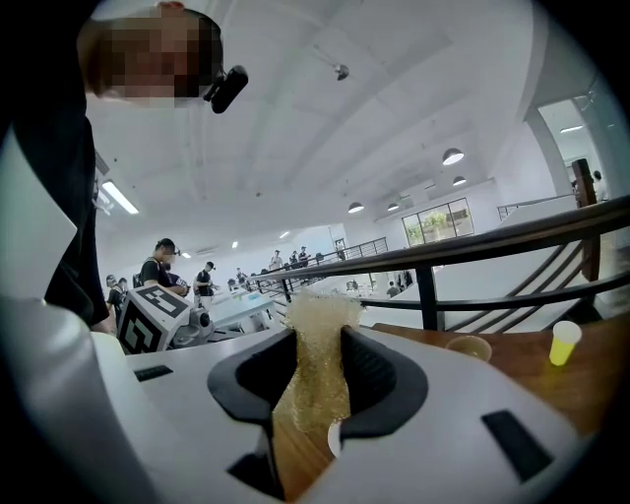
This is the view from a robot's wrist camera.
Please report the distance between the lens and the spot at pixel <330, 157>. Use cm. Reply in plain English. It's about 330 centimetres away.
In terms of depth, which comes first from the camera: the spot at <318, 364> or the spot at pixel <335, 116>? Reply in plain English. It's the spot at <318, 364>.
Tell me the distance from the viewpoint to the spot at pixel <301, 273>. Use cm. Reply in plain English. 114 centimetres.
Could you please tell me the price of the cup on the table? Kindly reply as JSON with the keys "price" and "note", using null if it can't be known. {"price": null, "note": "The price can't be told from the photo."}
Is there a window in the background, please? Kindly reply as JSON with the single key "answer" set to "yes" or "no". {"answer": "yes"}
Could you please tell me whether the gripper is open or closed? The gripper is partly open, with its two black jaws on either side of a golden, see-through item.
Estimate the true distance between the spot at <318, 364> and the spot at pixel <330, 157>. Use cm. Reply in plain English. About 407 centimetres.
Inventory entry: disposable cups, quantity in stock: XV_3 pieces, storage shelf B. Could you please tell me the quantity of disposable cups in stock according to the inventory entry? The inventory entry lists XV_3 pieces in stock.
